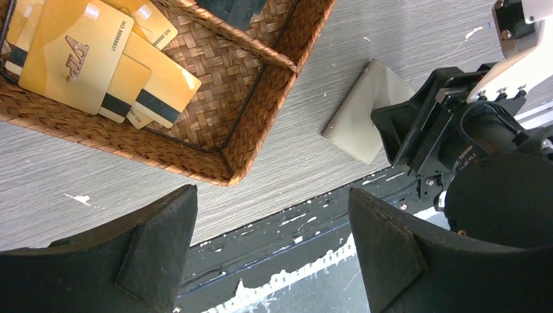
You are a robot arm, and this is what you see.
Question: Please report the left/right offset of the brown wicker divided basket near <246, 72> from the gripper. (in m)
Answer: left 0.026 m

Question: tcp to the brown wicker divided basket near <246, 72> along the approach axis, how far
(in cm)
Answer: around 15.9 cm

